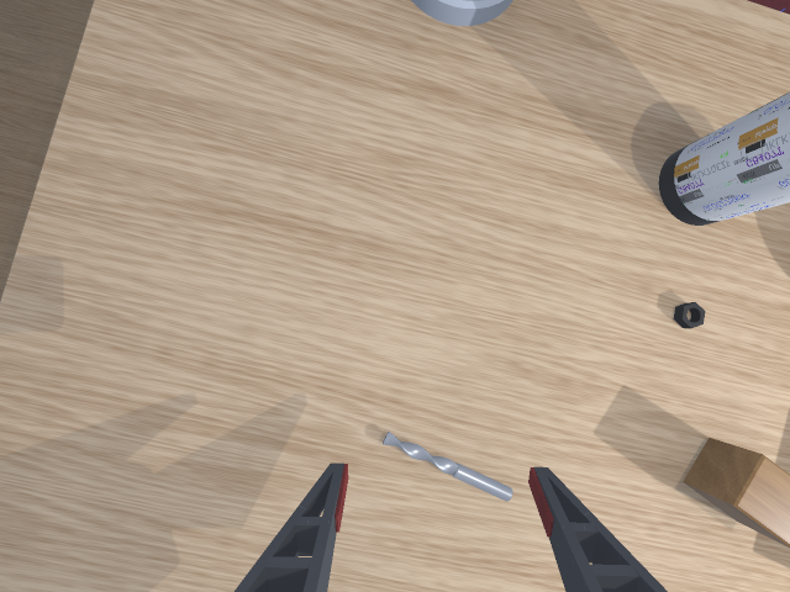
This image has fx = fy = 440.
How far are the pincers' tips from the block, in centimeters? Format: JSON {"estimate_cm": 25.1}
Is the drill bit still farther away than 10 cm along the line the tool tip is pointing? Format: JSON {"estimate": true}
What advance is still needed to bring the fingertips level with the nut, in centimeters? Format: JSON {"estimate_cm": 19.1}
Tell me the distance from the viewpoint to the spot at pixel [649, 122]. Measure in centimeters. Format: JSON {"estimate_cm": 31.9}
Which gripper-frame move puts the fingers right at the spot at pixel [362, 32], in centimeters? Format: JSON Use signs: + is right and down and forward. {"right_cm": -4.0, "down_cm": -15.5, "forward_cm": 24.1}
what's the side-to-side gap from the fingers to the nut
Measure in centimeters. Format: JSON Positive means right. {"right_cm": 19.3}
lateral/vertical alignment correction for the spot at pixel [465, 533]
Measure in centimeters. Format: JSON Positive means right and down. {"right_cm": 3.1, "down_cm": 15.3}
My hand camera: how far up or down to the spot at pixel [649, 122] from my aim, in centimeters? Format: JSON Use signs: + is down. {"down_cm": -9.8}
